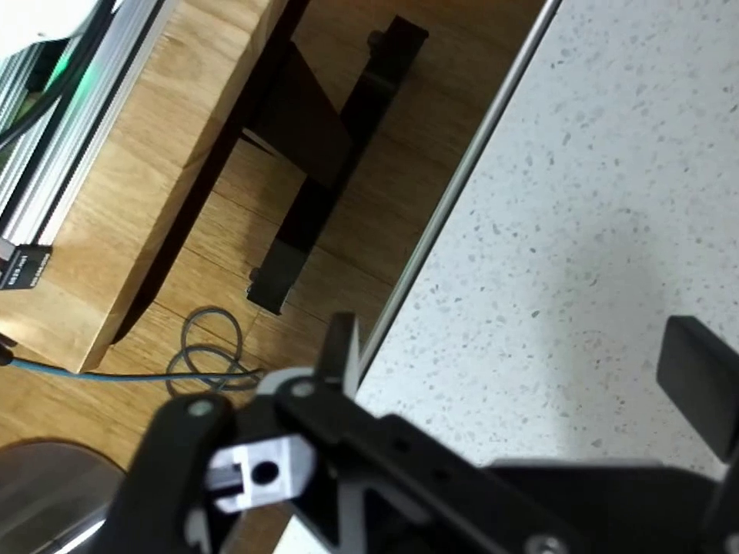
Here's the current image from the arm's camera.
Is it point (459, 324) or point (578, 514) that's farther from the camera? Answer: It's point (459, 324).
Compare the depth of point (128, 95) and point (596, 44); which is closer to the camera? Answer: The closer one is point (596, 44).
distance from camera to point (222, 254) in mm? Answer: 1265 millimetres, roughly.
Please tell me whether point (433, 186) or point (617, 289) is farther from the camera. Answer: Farther: point (433, 186)
How distant is point (578, 514) from point (128, 95) in mm? Answer: That's roughly 490 millimetres.
